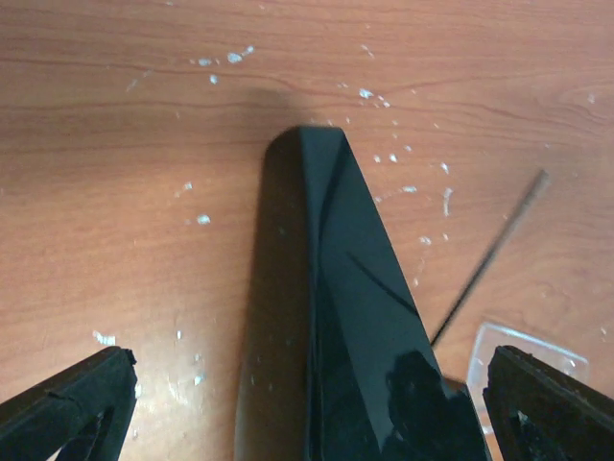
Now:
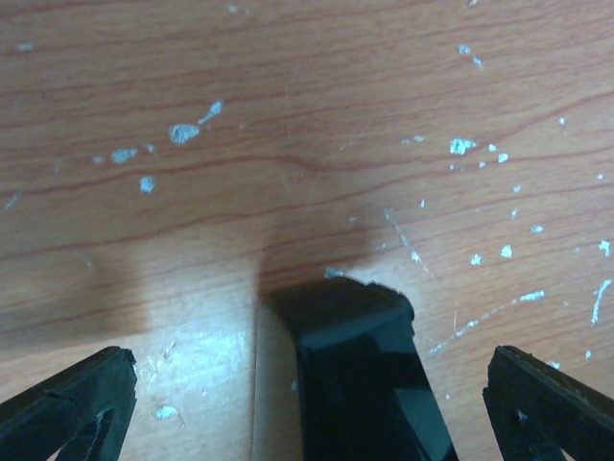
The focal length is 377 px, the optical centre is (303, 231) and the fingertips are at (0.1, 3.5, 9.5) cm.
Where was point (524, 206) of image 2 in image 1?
[399, 133]
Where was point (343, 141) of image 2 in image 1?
[308, 79]
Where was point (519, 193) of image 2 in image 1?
[396, 125]
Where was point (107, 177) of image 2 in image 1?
[195, 71]
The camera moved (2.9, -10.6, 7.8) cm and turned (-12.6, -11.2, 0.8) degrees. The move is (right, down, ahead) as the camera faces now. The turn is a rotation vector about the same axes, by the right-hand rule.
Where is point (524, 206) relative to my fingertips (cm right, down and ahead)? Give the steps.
Same point in image 1: (399, 133)
Lens distortion: small
Corrected for the turn = (399, 133) rotated by (12.6, 11.2, -0.8) degrees = (494, 23)
Parallax in y = 23 - 206 = -183 px
Pixels from centre = 23 - 231 = -208 px
Depth = (focal length * move down - pixels from centre * move ahead) / parallax = (377 * (-10.6) - (-208) * 7.8) / (-183) = (-3996.2 - (-1622.4)) / (-183) = -2373.8 / (-183) = 13.0 cm
Right of the camera = (x - centre x) * depth / focal length = (524 - 303) * 13.0 / 377 = 7.6 cm
Down from the camera = (y - centre y) * depth / focal length = (206 - 231) * 13.0 / 377 = -0.9 cm
Offset = (right, down, depth) - fingertips = (7.6, -0.9, 13.0) - (0.1, 3.5, 9.5) = (7.5, -4.4, 3.5) cm
Would the fingertips close on that exact spot? no
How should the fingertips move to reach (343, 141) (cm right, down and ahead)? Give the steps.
Same point in image 1: (308, 79)
Lens distortion: small
Corrected for the turn = (308, 79) rotated by (12.6, 11.2, -0.8) degrees = (386, -35)
Parallax in y = -35 - 141 = -176 px
Pixels from centre = -35 - 231 = -266 px
Depth = (focal length * move down - pixels from centre * move ahead) / parallax = (377 * (-10.6) - (-266) * 7.8) / (-176) = (-3996.2 - (-2074.8)) / (-176) = -1921.4 / (-176) = 10.9 cm
Right of the camera = (x - centre x) * depth / focal length = (343 - 303) * 10.9 / 377 = 1.2 cm
Down from the camera = (y - centre y) * depth / focal length = (141 - 231) * 10.9 / 377 = -2.6 cm
Offset = (right, down, depth) - fingertips = (1.2, -2.6, 10.9) - (0.1, 3.5, 9.5) = (1.1, -6.1, 1.4) cm
Would the fingertips close on that exact spot? no
